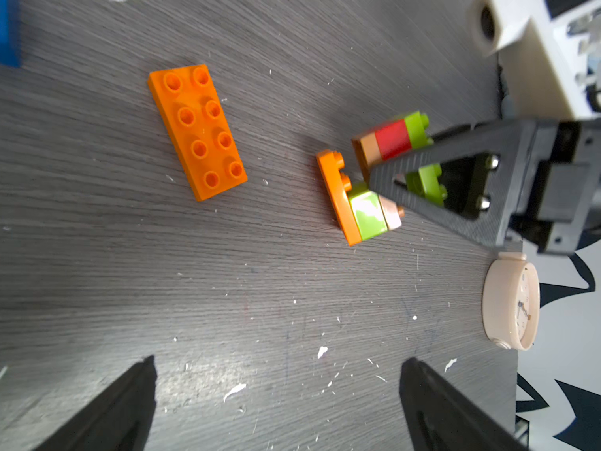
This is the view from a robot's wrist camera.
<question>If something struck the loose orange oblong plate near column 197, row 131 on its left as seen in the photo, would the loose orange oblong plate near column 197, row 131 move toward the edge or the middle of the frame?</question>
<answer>The middle.</answer>
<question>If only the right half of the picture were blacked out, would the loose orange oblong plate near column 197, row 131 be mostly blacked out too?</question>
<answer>No.</answer>
